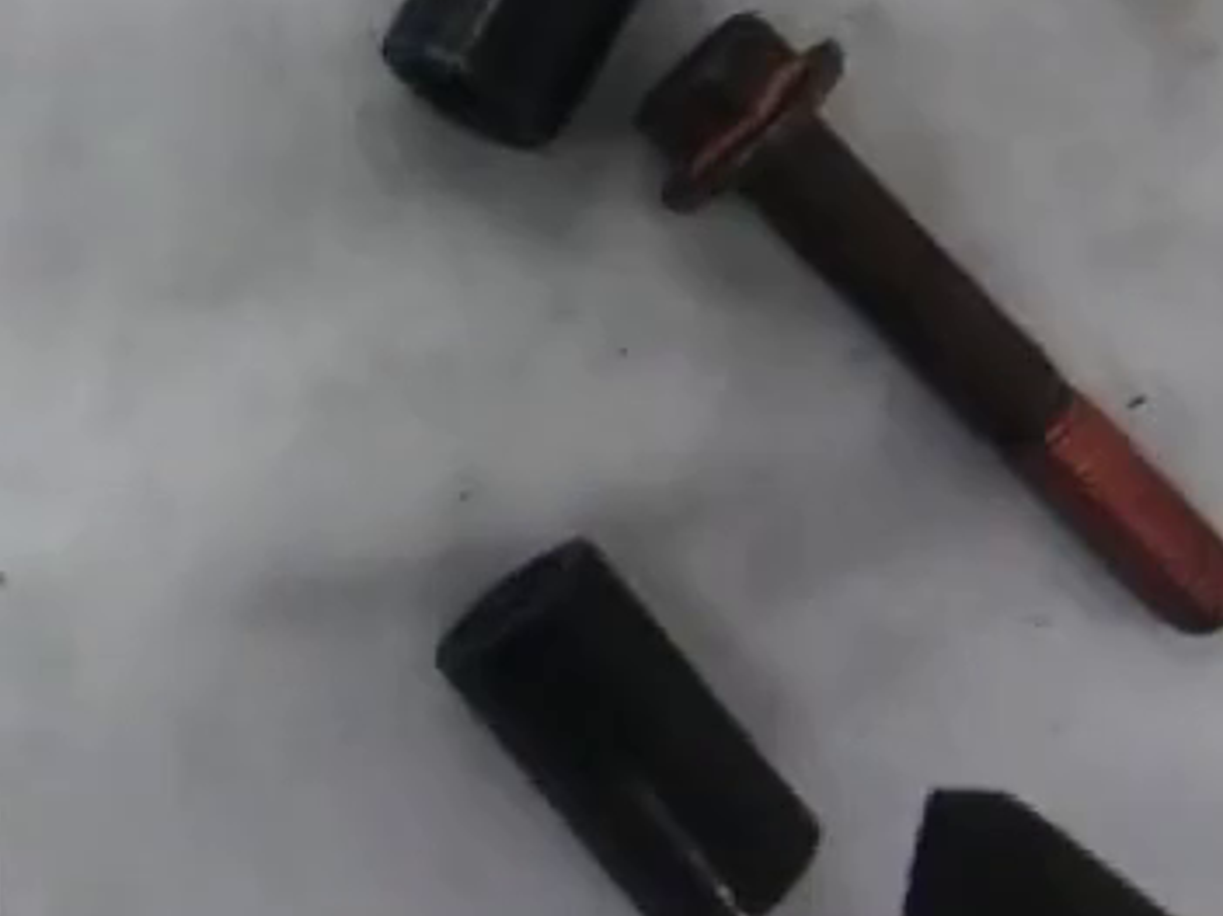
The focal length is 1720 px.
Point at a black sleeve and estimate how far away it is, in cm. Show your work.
Location: (625, 747)
Opposite edges: (497, 582), (764, 913)
Apparent span = sqrt((764 - 497)**2 + (913 - 582)**2) = 425 px
Actual span ~ 3.7 cm
Depth = focal length * actual span / apparent span = 1720 * 3.7 / 425 = 15.0 cm
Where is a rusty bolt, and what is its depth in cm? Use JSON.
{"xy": [939, 329], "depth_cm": 16.2}
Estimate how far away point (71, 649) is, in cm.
15.7
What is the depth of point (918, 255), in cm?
16.1
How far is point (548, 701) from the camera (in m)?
0.15
